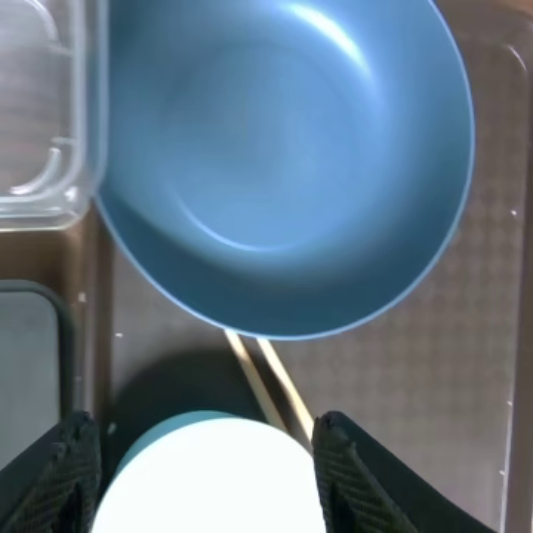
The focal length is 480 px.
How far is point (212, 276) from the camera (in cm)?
25.6
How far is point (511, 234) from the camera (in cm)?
31.9
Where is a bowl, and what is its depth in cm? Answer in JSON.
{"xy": [286, 185], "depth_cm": 27.7}
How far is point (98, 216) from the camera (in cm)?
25.2
